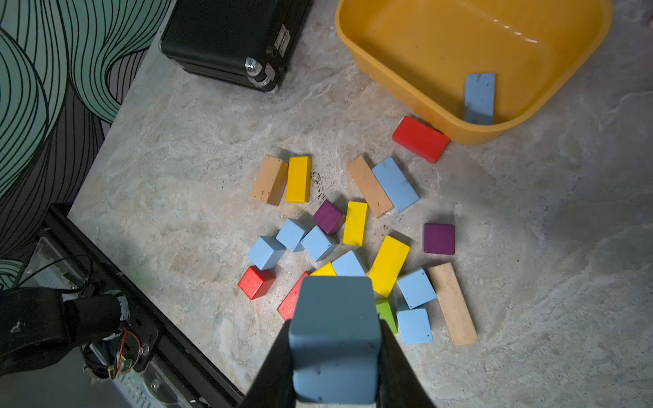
### Tell me how far into the scene the surface at (x=397, y=56) sits, measured from the camera.
(A) 12.4 cm
(B) 31.2 cm
(C) 19.6 cm
B

### For this image, determine the depth of the blue building blocks at (x=317, y=242).
(A) 56.7 cm
(B) 27.5 cm
B

### distance from camera to the surface at (x=301, y=39)?
(A) 36.8 cm
(B) 76.2 cm
A

### camera to the surface at (x=233, y=168) distance pls
(A) 21.3 cm
(B) 36.8 cm
(C) 63.7 cm
B

